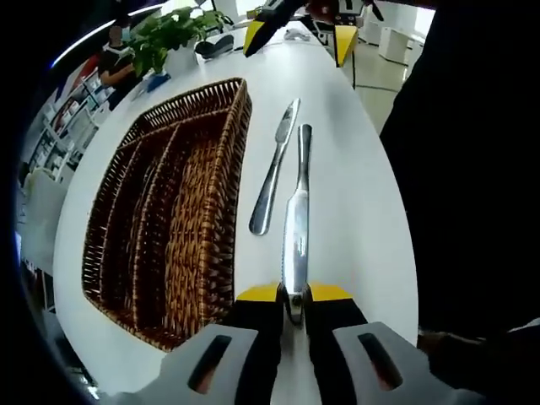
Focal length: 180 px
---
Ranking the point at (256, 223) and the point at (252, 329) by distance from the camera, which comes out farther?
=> point at (256, 223)
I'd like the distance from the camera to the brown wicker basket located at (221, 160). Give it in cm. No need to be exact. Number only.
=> 15
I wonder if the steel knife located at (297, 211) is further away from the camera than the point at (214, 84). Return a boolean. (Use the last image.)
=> false
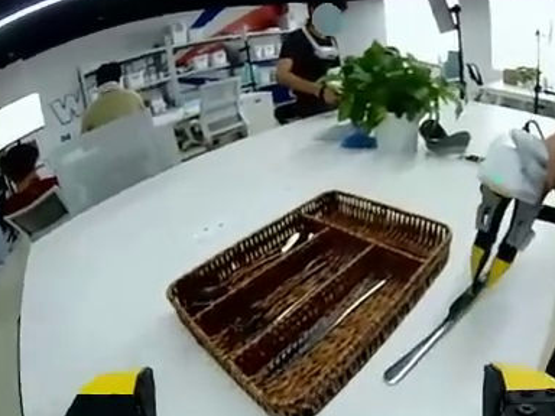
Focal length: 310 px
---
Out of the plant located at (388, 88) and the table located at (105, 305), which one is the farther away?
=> plant
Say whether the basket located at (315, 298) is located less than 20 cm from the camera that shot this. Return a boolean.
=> false
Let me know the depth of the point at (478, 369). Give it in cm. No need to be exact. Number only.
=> 24
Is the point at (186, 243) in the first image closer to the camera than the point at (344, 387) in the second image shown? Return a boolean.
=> true
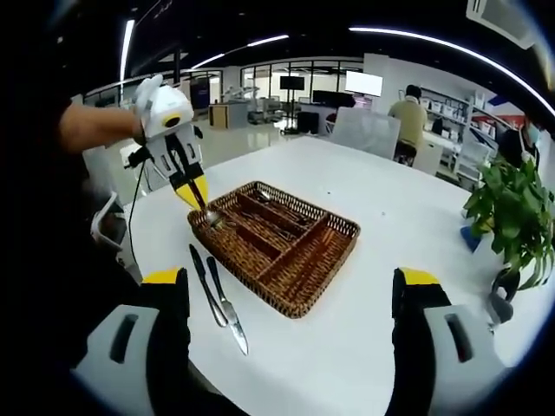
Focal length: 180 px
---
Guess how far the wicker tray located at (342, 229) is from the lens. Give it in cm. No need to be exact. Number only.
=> 43
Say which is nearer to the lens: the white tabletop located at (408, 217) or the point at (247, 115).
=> white tabletop located at (408, 217)
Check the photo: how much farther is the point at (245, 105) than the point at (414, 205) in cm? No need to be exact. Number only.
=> 429
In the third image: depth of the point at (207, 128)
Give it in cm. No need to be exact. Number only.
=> 507
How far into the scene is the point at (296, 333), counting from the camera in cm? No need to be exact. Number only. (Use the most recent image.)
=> 23
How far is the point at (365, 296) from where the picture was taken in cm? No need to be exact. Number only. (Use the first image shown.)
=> 14
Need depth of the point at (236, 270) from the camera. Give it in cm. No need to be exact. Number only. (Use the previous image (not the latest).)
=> 47
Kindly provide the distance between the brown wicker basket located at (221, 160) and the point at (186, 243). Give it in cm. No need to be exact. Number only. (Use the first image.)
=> 9
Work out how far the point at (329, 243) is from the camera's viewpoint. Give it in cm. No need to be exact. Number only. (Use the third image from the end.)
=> 16
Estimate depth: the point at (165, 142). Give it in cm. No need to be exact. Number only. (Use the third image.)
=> 22
